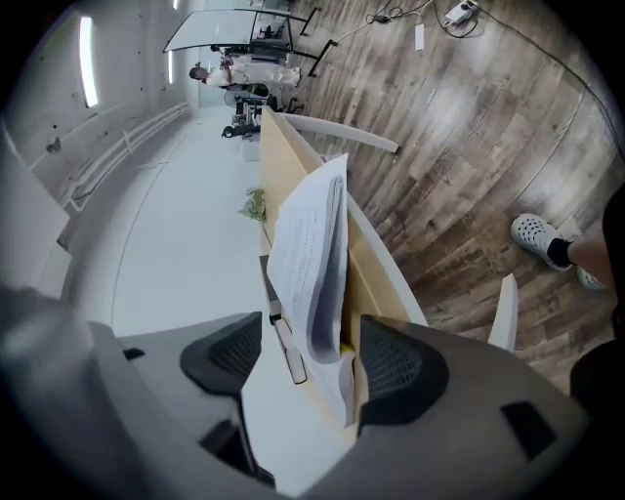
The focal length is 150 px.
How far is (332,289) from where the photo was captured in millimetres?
113

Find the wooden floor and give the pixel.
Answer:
(469,128)

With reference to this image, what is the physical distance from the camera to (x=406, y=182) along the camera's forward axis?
731 millimetres

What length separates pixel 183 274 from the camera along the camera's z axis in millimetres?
918

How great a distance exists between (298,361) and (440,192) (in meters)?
0.94

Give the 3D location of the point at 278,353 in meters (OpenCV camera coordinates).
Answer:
(-0.217, 0.702, 0.829)

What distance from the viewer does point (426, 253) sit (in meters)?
0.69

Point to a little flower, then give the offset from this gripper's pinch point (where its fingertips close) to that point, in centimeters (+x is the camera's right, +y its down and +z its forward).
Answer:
(255, 206), offset (-23.1, -21.8, 48.1)

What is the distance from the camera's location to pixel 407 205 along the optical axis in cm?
75.8

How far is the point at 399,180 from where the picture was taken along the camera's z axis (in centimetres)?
76.9

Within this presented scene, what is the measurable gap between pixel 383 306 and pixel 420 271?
2.856ft

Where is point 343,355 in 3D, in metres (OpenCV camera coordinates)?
(0.029, 0.102, 0.117)

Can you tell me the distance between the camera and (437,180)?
0.57 meters

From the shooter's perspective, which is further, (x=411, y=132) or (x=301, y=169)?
(x=411, y=132)

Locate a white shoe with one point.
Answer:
[539,241]

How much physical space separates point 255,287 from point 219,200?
1.08 metres

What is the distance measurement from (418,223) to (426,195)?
0.511ft

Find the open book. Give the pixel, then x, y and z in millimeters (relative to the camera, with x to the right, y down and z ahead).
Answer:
(311, 257), at (-1, 10, 122)

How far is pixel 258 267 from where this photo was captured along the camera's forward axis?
113.8 cm

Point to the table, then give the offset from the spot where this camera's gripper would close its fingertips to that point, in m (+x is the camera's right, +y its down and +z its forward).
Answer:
(370, 278), offset (0.051, -0.028, -0.002)

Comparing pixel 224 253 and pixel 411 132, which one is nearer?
pixel 411 132

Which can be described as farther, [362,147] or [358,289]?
[362,147]
